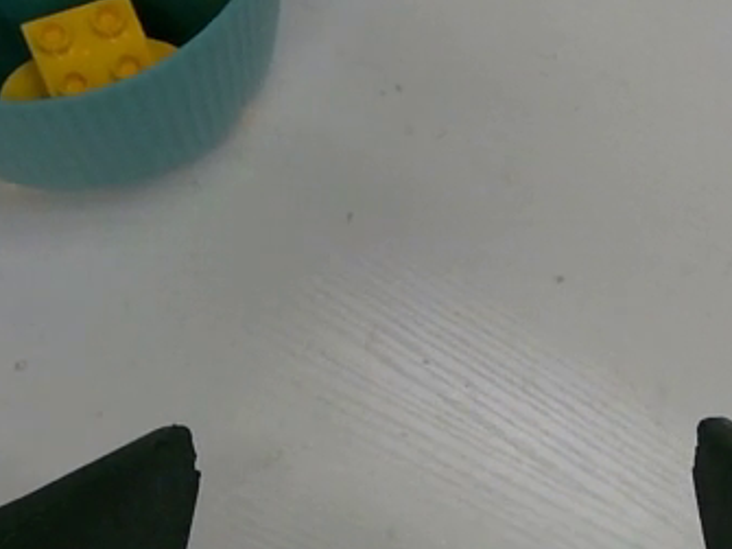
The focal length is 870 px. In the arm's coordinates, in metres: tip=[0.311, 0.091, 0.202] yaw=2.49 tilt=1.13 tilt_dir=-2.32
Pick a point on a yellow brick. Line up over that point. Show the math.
Yellow brick: at (92, 44)
Going straight down, the gripper lands at: (367, 498)
Gap right in the picture ~ -0.089 m
Gap up in the picture ~ 0.125 m
Picture right, in the arm's axes = (cos(yaw), sin(yaw)) = (cos(2.49), sin(2.49)) = (-0.795, 0.606)
Picture up, in the arm's axes = (-sin(yaw), cos(yaw)) = (-0.606, -0.795)
Move = gap right * picture right + gap up * picture up = -0.089 * (-0.795, 0.606) + 0.125 * (-0.606, -0.795) = (-0.005, -0.153) m
Target = tip + move = (0.311, 0.091) + (-0.005, -0.153) = (0.306, -0.062) m
Length of the move = sqrt((-0.005)**2 + (-0.153)**2) = 0.153 m
Lined up before moving (within 0.02 m)? 0.153 >= 0.02, so no
